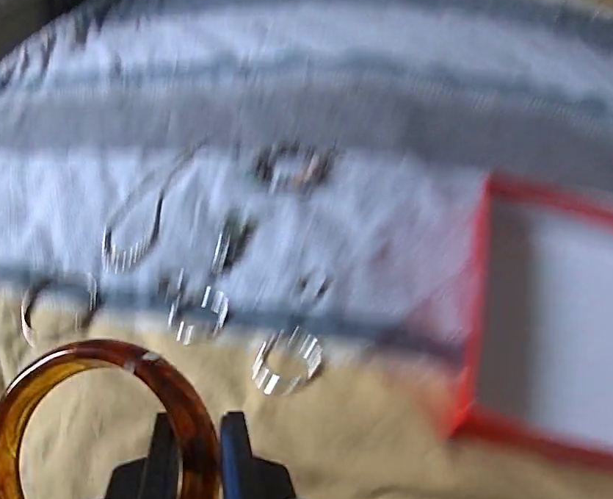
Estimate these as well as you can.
depth reading for the surface at x=36, y=226: 392 millimetres
distance from the surface at x=309, y=452 to the surface at x=359, y=273: 136 millimetres
viewer distance to the surface at x=309, y=452: 233 millimetres
camera depth of the surface at x=122, y=420: 247 millimetres
the surface at x=263, y=199 z distance from camera: 391 millimetres
the surface at x=254, y=379 ↔ the surface at x=36, y=226 distance: 287 millimetres
